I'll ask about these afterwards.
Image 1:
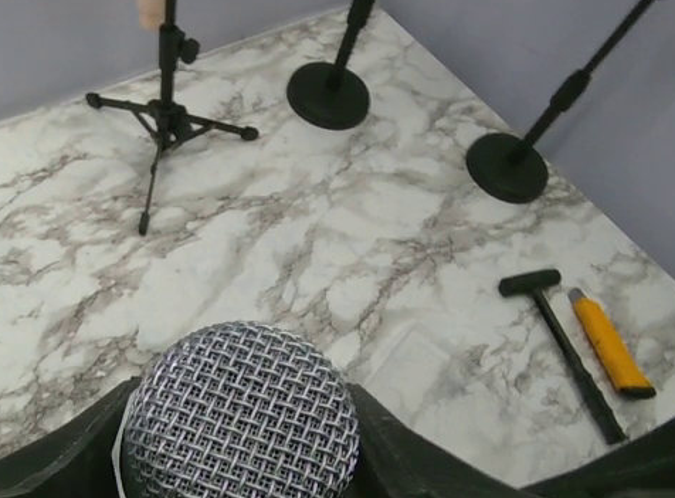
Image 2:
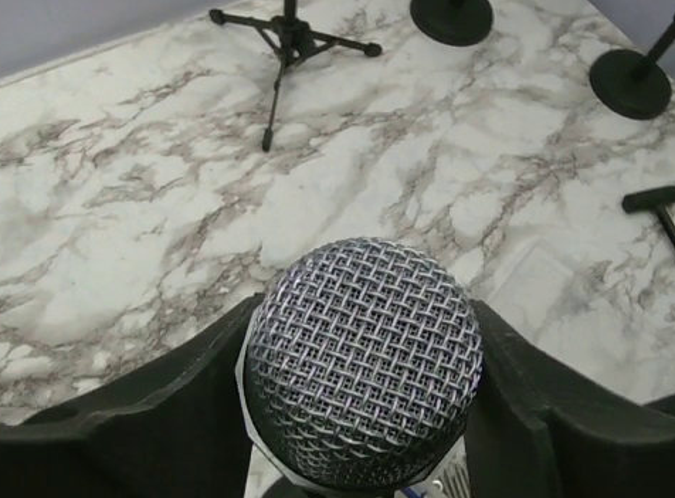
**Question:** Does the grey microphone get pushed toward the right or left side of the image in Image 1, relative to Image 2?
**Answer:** left

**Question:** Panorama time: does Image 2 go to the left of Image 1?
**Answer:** yes

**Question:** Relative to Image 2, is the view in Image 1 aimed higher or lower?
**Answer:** higher

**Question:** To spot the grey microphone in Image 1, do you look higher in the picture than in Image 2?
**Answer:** no

